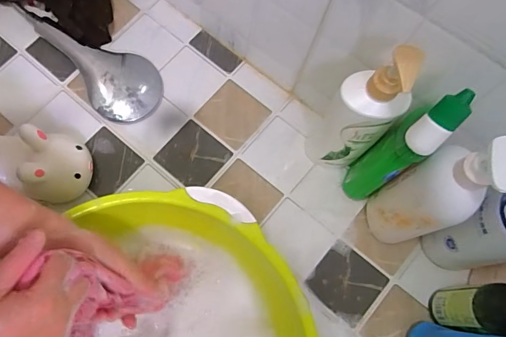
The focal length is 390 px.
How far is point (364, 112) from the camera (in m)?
0.48
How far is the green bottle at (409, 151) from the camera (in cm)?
48.8
